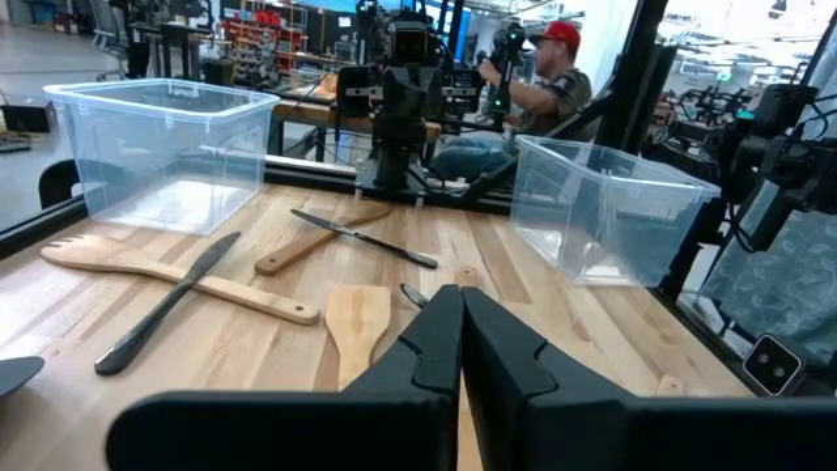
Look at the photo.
Input: Would you say the black utensil at x=118, y=357 sits to the right of the claw?
Output: no
Input: Sideways direction to move the gripper away from the wooden utensil at x=88, y=253?
Output: right
Input: Would the fingertips stop short of the wooden utensil at x=88, y=253 with the gripper advancing 46cm?
Output: no
Input: In the image, does the black utensil at x=118, y=357 appear up or down from the wooden utensil at x=88, y=253?
Output: down
